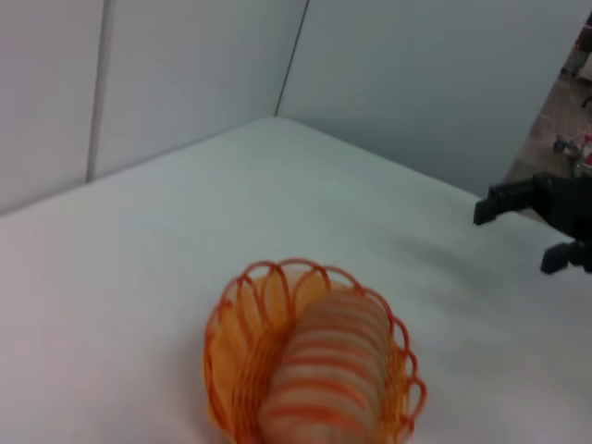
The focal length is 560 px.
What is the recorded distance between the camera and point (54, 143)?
46.2 cm

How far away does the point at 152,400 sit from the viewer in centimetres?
32.9

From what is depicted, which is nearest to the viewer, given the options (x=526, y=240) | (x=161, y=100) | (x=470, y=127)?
(x=161, y=100)

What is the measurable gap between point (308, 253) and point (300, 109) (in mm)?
391

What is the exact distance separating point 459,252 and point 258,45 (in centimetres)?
35.1

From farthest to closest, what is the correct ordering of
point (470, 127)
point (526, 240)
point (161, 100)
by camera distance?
point (470, 127), point (526, 240), point (161, 100)

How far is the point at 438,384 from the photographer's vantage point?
1.360ft

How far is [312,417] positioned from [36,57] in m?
0.313

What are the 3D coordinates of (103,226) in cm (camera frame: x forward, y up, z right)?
(47.2, -0.1, -15.6)

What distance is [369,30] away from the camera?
78.3 cm

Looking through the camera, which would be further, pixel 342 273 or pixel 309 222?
pixel 309 222

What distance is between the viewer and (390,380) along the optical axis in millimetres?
348

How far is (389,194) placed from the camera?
70.8cm

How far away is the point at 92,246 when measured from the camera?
0.444 metres

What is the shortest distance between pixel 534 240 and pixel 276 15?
0.430 metres

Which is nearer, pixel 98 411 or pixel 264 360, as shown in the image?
pixel 98 411

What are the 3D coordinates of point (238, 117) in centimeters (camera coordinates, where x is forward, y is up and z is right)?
(75.2, 14.4, -6.9)

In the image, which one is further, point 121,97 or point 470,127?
point 470,127

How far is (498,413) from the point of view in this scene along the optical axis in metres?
0.405

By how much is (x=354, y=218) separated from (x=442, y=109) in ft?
0.915

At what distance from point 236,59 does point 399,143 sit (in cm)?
28.8

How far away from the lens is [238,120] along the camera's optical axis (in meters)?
0.758

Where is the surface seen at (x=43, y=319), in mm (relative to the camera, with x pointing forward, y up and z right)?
(362, -60, -156)
